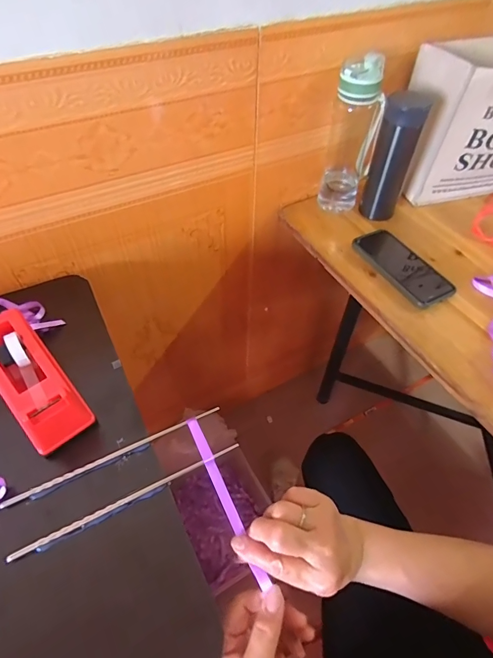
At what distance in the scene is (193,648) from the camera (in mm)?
312

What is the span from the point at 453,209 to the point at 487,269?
150 mm

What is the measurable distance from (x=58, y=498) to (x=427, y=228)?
27.01 inches

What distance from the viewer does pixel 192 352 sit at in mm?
982

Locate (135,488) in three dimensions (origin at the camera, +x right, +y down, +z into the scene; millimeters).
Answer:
(-108, 156, 375)

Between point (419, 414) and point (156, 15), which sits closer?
point (156, 15)

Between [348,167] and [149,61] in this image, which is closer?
[149,61]

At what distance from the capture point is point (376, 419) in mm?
1494

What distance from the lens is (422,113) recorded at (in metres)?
0.559

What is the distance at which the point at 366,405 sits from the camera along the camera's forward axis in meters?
1.463

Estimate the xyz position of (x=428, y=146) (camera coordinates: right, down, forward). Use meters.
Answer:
(0.313, -0.314, 0.661)

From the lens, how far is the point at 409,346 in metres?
0.530

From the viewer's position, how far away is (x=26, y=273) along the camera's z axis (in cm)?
56.5

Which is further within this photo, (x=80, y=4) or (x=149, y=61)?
(x=80, y=4)

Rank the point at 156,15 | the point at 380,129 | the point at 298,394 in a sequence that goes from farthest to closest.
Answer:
the point at 298,394 → the point at 156,15 → the point at 380,129

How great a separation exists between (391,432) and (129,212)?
1301mm

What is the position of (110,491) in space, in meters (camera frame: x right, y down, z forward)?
(-0.132, 0.157, 0.371)

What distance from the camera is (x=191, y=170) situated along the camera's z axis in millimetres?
580

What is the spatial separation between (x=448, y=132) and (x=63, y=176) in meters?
0.594

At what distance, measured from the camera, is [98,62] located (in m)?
0.431

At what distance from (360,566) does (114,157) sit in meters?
0.556

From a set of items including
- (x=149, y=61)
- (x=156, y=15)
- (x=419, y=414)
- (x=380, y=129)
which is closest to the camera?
(x=149, y=61)

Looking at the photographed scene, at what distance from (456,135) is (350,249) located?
249mm
